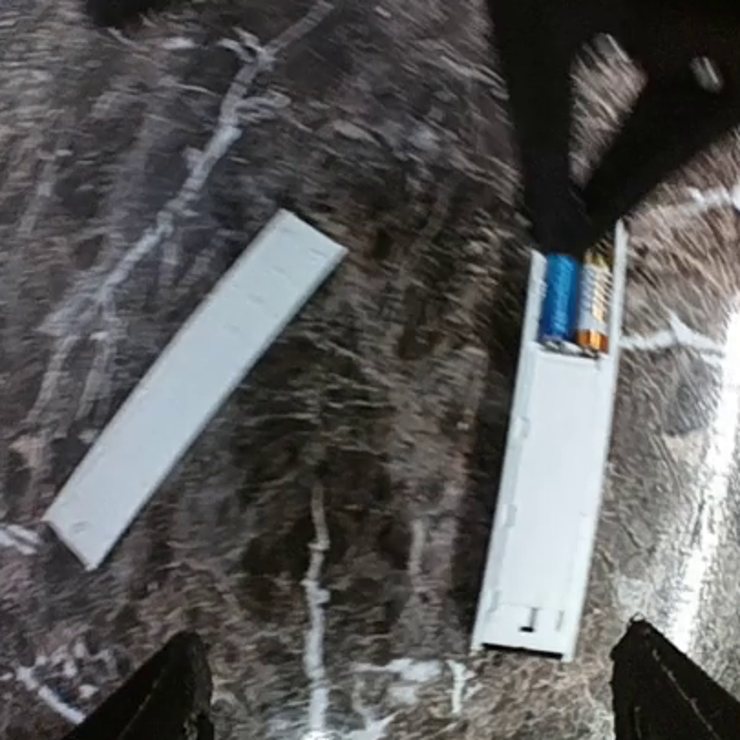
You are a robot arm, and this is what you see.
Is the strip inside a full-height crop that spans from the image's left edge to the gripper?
Yes
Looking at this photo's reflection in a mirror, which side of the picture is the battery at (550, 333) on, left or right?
Left
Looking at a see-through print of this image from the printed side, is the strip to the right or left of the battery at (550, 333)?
Left
